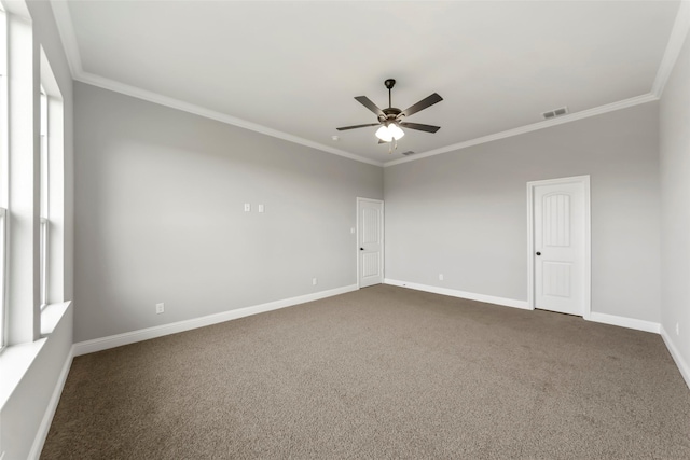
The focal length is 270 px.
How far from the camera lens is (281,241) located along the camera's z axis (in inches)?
179

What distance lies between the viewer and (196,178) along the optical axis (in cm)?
363

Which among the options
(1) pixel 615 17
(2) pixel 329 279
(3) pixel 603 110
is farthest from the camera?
(2) pixel 329 279

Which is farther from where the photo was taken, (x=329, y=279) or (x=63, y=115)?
(x=329, y=279)

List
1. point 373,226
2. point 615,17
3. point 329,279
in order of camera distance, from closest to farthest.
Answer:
1. point 615,17
2. point 329,279
3. point 373,226

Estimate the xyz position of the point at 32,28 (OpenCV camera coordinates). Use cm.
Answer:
(-179, -116, 157)

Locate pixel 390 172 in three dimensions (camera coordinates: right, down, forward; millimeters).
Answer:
(1071, -1336, 6402)

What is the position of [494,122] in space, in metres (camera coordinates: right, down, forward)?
(2.25, -1.63, 4.13)

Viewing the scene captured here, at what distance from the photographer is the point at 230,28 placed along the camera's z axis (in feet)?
7.37

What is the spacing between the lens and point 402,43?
2.39 meters

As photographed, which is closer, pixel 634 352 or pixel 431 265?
pixel 634 352

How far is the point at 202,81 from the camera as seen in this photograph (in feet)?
9.86

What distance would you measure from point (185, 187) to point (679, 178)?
205 inches

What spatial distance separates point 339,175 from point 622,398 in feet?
15.6

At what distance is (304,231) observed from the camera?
4.88 m

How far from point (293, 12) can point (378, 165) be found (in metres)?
4.50

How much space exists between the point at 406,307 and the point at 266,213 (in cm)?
275

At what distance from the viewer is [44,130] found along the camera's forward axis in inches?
93.6

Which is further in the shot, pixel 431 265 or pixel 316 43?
pixel 431 265

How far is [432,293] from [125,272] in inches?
195

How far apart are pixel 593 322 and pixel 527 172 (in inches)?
91.7

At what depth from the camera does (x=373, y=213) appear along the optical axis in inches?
246

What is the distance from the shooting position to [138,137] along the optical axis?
10.5 ft
